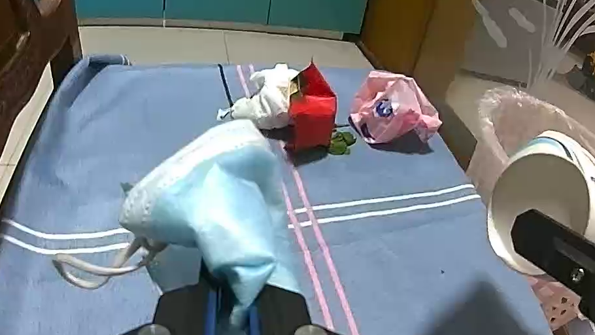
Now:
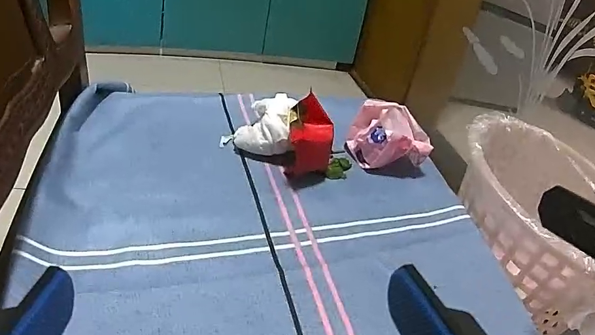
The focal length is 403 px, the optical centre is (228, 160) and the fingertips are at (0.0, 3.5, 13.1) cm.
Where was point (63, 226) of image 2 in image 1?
[50, 207]
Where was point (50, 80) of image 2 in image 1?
[36, 54]
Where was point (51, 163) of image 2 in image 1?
[40, 141]
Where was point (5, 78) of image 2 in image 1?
out of view
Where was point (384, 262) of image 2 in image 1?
[388, 245]
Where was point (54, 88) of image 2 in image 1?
[42, 63]
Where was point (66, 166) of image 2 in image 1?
[55, 144]
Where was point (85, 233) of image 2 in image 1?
[74, 215]
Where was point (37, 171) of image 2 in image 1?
[28, 147]
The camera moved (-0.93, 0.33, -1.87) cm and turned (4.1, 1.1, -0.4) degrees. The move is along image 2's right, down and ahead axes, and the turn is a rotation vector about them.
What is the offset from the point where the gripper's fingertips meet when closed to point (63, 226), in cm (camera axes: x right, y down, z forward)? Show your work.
Match in image 1: (50, 207)
Lens distortion: significant, but it mostly cancels in the depth
Corrected for the turn = (50, 207) rotated by (-4.1, -1.1, 0.4) degrees = (38, 236)
Shift in x = 38 − 63 = -25 px
Pixels from centre = 38 − 228 = -190 px
Depth = (focal length × move right − pixels from centre × move ahead) / shift = (403 × (-0.93) − (-190) × (-1.87)) / (-25) = (-374.79 − 355.3) / (-25) = -730.09 / (-25) = 29.2 cm
Right of the camera ≈ -12.9 cm
Down from the camera ≈ 5.1 cm
From the fingertips = (right, down, depth) − fingertips = (-12.9, 5.1, 29.2) − (0.0, 3.5, 13.1) = (-12.9, 1.6, 16.1) cm
Would closing now pinch that exact spot? no
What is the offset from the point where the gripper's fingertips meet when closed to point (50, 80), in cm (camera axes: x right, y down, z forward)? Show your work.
Match in image 1: (36, 54)
Lens distortion: too large to triangulate
Depth by eye ≈ 31.3 cm
Right of the camera ≈ -15.2 cm
Down from the camera ≈ -6.8 cm
From the fingertips = (right, down, depth) − fingertips = (-15.2, -6.8, 31.3) − (0.0, 3.5, 13.1) = (-15.2, -10.3, 18.2) cm
Would closing now pinch that exact spot? no
